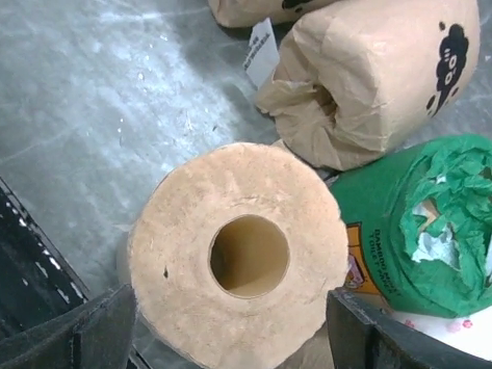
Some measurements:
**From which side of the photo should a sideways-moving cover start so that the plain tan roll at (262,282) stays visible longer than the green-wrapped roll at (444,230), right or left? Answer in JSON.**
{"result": "right"}

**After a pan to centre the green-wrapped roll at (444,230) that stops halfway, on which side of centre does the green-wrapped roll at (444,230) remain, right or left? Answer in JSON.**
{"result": "right"}

